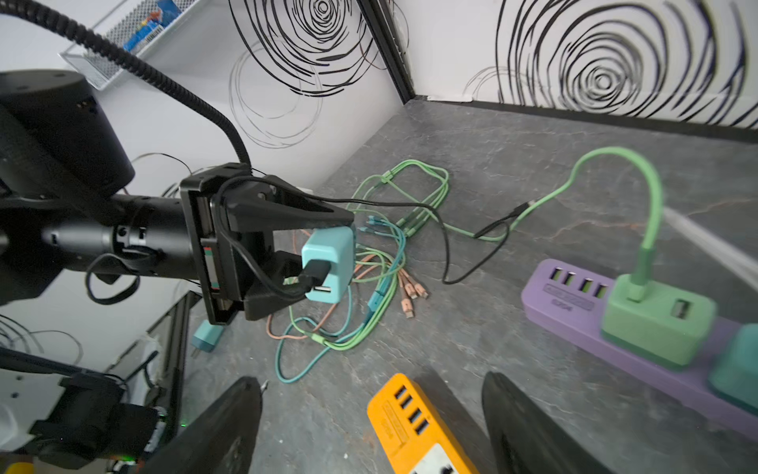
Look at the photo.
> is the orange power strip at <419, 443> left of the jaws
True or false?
False.
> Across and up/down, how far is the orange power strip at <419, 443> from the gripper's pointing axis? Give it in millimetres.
Right: 41 mm, down: 149 mm.
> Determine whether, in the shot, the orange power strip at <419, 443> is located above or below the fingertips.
Below.
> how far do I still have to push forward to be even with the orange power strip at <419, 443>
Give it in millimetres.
58 mm.
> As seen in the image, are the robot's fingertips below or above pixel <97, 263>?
Below.
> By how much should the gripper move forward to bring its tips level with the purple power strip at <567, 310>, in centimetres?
10.1 cm.
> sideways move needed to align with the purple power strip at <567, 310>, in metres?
Right: 0.160 m.
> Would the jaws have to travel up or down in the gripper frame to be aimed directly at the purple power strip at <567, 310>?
Down.
